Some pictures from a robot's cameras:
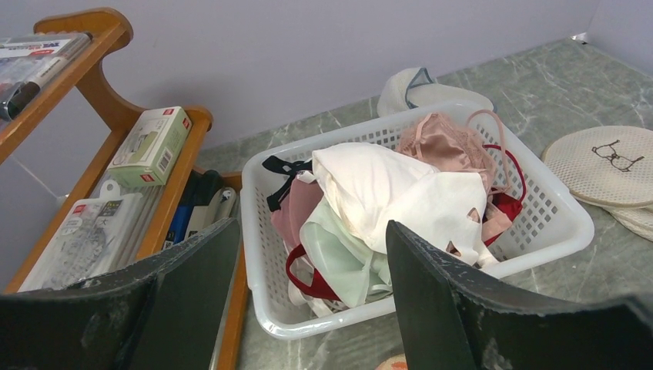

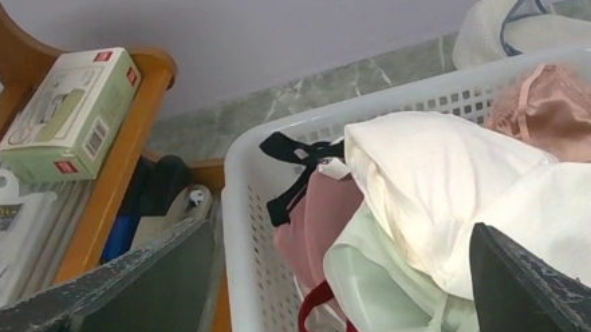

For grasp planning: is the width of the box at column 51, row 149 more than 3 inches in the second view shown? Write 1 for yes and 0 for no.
0
